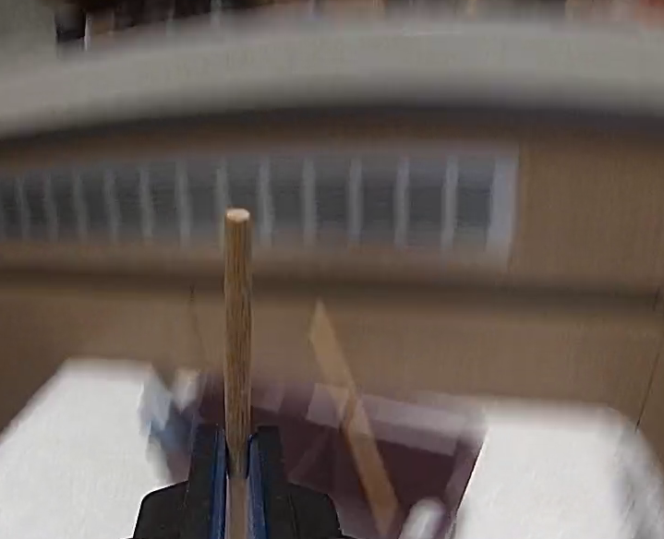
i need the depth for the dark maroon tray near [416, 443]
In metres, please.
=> ~0.330 m
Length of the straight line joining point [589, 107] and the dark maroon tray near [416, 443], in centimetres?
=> ~27.2 cm
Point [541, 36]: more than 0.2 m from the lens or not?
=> yes
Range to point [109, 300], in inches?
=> ~21.4 in
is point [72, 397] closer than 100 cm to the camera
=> yes
